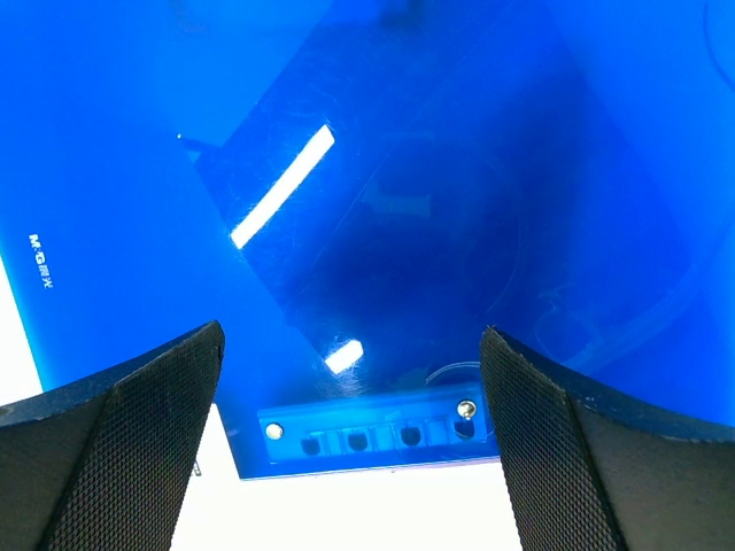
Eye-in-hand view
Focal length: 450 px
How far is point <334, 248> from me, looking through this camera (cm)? 18.5 cm
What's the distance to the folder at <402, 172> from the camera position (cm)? 17.4 cm
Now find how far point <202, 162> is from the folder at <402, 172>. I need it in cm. 8.2 cm
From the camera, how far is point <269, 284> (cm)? 19.2 cm
